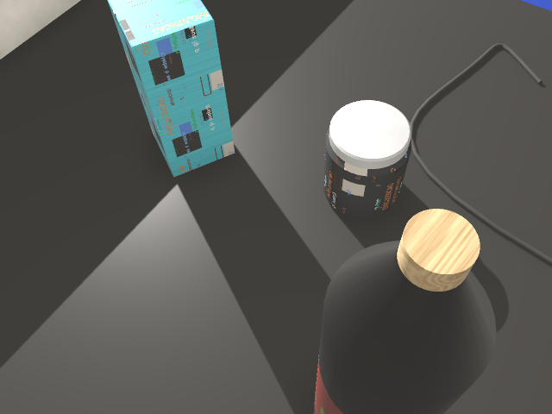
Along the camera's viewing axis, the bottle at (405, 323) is 23.9 cm out.
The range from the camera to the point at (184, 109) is 55.3 cm.
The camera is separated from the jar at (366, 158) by 50.6 cm.
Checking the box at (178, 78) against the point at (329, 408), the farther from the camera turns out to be the box at (178, 78).
